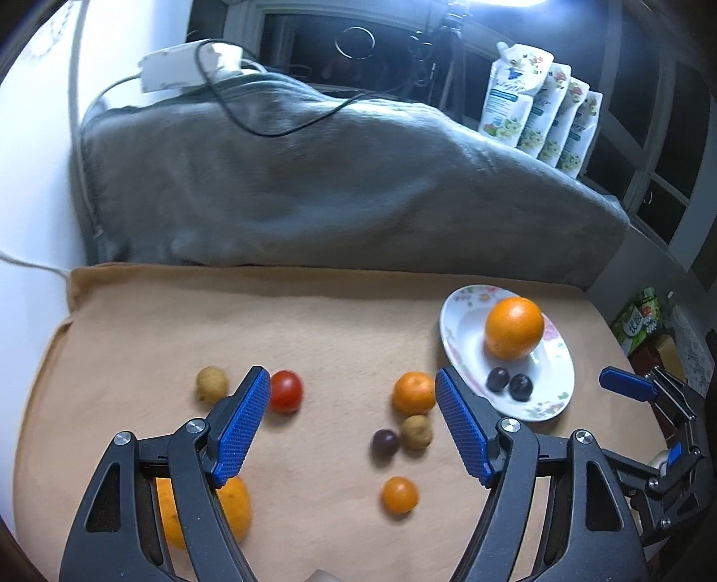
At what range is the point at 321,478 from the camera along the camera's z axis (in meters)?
0.17

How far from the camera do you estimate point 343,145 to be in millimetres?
216

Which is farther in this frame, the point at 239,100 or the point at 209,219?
the point at 209,219

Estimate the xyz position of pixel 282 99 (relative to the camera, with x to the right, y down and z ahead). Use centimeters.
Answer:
(-5.9, -16.7, 18.3)

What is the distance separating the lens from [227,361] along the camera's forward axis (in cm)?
21.9

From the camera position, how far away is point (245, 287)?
278mm

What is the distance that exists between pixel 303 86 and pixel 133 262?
0.27 m

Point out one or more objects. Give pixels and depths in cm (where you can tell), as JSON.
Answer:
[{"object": "floral plate", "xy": [457, 314], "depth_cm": 28.1}, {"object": "white power strip", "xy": [179, 67]}, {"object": "kumquat", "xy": [399, 495], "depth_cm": 14.9}, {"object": "dark plum", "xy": [384, 443], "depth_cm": 17.7}, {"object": "mandarin", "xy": [414, 393], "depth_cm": 20.0}, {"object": "brownish fruit", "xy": [416, 431], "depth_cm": 18.5}]

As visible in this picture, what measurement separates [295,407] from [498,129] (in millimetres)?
520

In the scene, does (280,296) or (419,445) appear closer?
(419,445)

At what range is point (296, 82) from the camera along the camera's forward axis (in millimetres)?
189

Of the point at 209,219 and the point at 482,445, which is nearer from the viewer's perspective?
the point at 482,445

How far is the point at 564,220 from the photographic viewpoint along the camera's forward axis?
0.961 feet

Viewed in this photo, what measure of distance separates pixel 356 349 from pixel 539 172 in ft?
0.96

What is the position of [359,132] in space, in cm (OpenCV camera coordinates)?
(0.5, -14.6, 21.2)

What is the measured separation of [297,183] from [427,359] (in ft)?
0.67

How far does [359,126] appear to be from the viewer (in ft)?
0.69

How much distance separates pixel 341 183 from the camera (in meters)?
0.24
